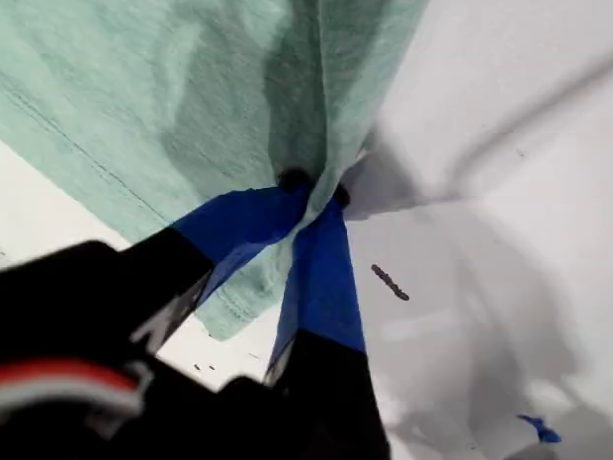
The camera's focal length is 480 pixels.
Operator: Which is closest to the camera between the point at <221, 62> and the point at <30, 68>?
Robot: The nearer one is the point at <221, 62>.
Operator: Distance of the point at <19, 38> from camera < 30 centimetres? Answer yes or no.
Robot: Yes.
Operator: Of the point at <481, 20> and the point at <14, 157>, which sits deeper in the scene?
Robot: The point at <14, 157>, I'd say.
